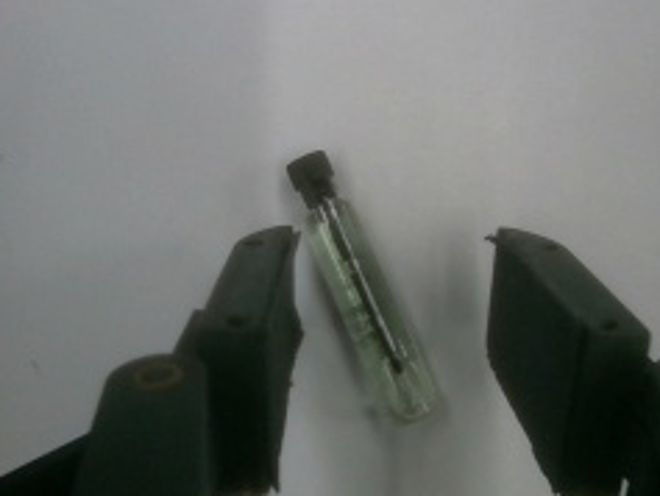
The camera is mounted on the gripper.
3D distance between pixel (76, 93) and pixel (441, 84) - 7.3 centimeters
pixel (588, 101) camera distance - 11.9 centimeters
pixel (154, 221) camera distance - 11.9 centimeters
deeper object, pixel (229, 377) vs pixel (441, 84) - Pixel (441, 84)
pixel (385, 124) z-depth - 11.9 centimeters
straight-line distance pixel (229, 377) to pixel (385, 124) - 6.7 centimeters
